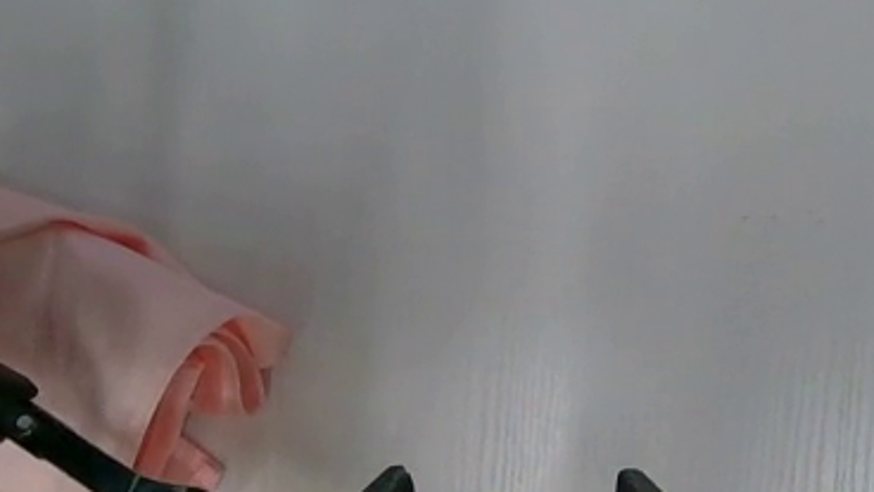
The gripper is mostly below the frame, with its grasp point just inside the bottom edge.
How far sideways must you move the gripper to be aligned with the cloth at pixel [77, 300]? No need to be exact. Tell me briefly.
144 millimeters left, roughly.
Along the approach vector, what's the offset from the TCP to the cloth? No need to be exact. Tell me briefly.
129 millimeters.
